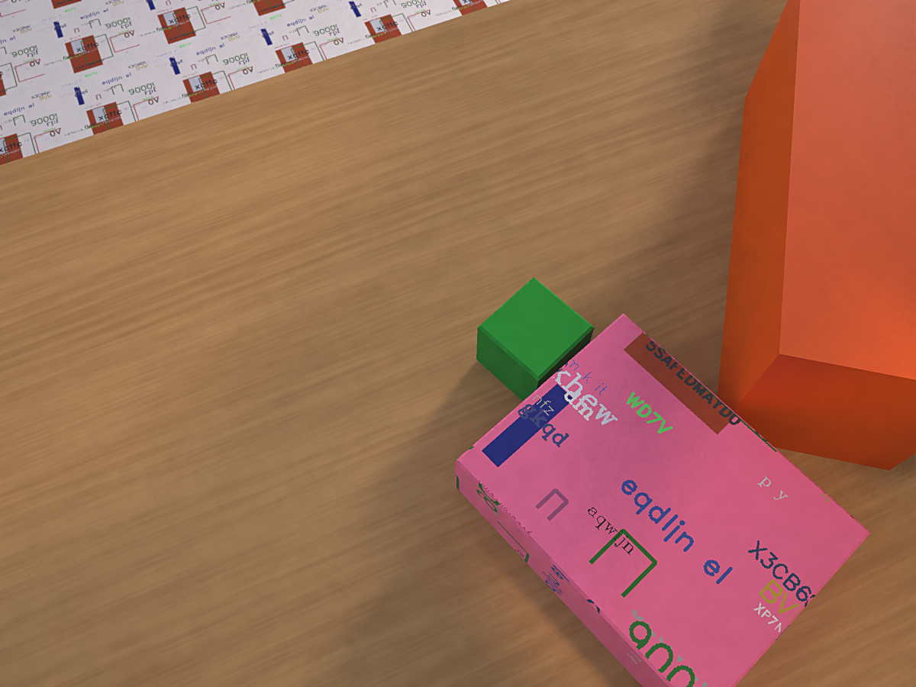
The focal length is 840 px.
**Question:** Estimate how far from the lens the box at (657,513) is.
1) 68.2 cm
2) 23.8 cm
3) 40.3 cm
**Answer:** 2) 23.8 cm

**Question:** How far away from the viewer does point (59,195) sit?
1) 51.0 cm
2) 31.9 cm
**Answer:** 2) 31.9 cm

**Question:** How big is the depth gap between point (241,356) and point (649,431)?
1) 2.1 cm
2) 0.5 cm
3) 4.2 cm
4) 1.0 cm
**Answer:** 3) 4.2 cm

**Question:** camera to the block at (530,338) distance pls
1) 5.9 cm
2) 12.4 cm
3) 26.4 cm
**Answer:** 3) 26.4 cm

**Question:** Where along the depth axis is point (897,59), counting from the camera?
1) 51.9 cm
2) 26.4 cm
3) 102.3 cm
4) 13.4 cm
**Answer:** 2) 26.4 cm

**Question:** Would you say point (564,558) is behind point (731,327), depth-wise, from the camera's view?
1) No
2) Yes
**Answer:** 1) No

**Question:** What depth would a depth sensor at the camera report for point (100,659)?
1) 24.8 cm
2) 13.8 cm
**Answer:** 1) 24.8 cm

